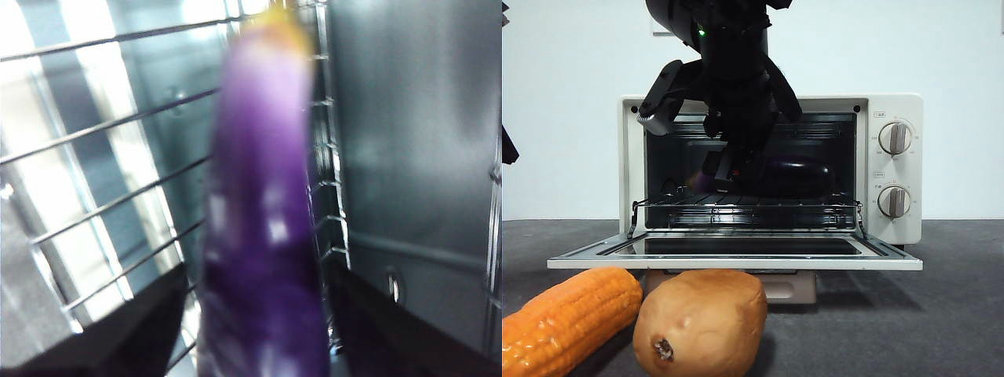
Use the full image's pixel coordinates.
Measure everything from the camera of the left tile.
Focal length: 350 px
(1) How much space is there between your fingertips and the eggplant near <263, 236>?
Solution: Approx. 19 mm
